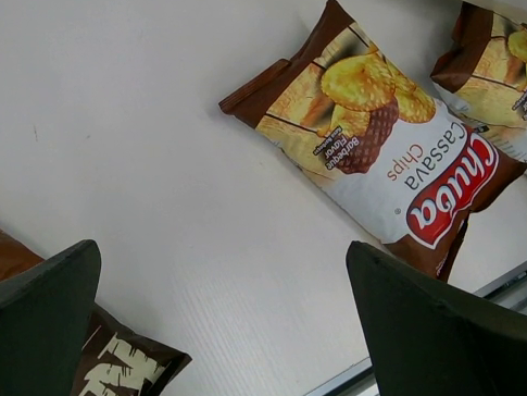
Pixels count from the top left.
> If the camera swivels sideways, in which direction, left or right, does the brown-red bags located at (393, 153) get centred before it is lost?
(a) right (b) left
a
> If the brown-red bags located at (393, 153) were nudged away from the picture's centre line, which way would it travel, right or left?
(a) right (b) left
a
